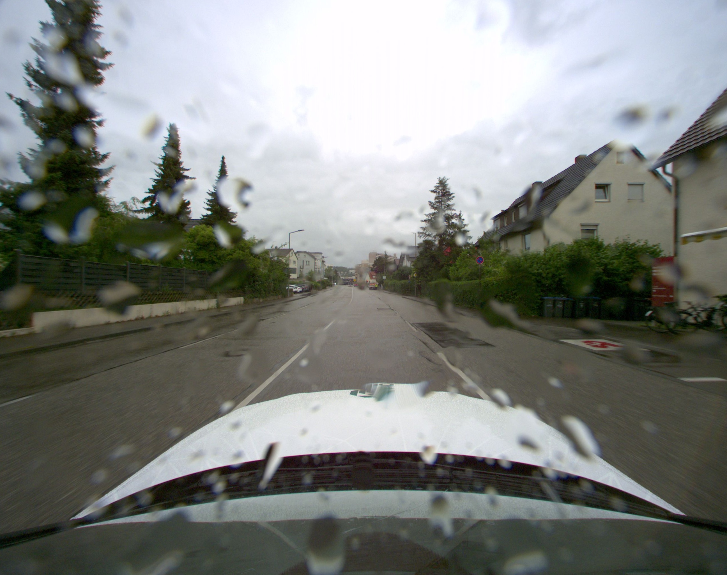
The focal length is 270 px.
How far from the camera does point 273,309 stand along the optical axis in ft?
61.4

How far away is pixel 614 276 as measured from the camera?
1221 cm

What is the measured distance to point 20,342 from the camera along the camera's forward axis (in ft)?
23.4

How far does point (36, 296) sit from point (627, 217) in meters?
28.5

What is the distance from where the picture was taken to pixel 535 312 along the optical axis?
13.2 metres

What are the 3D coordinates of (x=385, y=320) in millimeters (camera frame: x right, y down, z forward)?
(753, 1559, 12407)

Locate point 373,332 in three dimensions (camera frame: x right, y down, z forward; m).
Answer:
(0.17, 1.53, 9.17)

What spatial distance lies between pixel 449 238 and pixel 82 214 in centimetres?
3104

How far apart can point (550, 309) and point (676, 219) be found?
17.3 feet

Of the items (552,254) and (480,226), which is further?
(480,226)

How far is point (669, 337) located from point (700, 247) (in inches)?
187

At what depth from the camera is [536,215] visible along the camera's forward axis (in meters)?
18.9

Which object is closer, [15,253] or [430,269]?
[15,253]

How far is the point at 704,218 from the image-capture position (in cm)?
927

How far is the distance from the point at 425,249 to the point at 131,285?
26.3 m

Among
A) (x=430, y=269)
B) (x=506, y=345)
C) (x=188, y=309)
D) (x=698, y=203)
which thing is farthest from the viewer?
(x=430, y=269)

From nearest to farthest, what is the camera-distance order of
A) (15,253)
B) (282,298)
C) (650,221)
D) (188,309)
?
1. (15,253)
2. (188,309)
3. (650,221)
4. (282,298)

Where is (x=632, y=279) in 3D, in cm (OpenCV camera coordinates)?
(1214, -28, 1252)

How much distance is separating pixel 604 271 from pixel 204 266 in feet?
80.9

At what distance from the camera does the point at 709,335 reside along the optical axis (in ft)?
24.2

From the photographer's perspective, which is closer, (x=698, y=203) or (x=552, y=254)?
(x=698, y=203)

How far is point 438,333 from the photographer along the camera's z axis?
859 cm

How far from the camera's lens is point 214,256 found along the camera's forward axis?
21.8m
